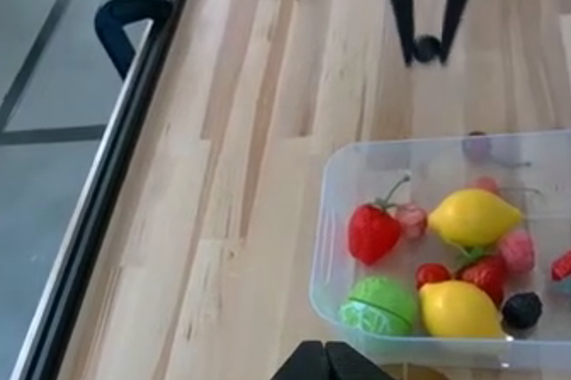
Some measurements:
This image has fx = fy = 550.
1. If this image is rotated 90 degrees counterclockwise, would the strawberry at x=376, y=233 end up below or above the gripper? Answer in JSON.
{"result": "above"}
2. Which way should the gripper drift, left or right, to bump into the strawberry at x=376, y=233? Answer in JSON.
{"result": "right"}
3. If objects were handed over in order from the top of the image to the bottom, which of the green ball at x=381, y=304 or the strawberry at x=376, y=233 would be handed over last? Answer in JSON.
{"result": "the green ball"}
